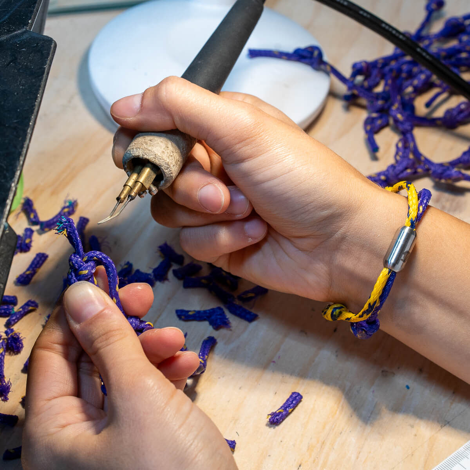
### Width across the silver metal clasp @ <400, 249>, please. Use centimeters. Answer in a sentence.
The physical width of the silver metal clasp @ <400, 249> comes out to 0.8 centimeters.

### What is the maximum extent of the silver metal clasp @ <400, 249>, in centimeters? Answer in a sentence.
Physically, the silver metal clasp @ <400, 249> is about 1.8 centimeters in length.

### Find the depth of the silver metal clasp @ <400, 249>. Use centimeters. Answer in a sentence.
The camera's distance to the silver metal clasp @ <400, 249> comes out to 26.2 centimeters.

